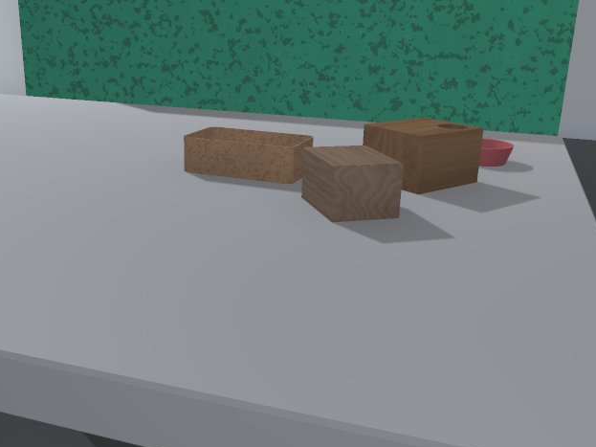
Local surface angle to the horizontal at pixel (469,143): 90 deg
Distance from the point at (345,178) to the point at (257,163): 4.9 inches
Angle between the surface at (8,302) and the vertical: 90 deg
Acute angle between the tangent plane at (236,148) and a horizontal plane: 90 deg
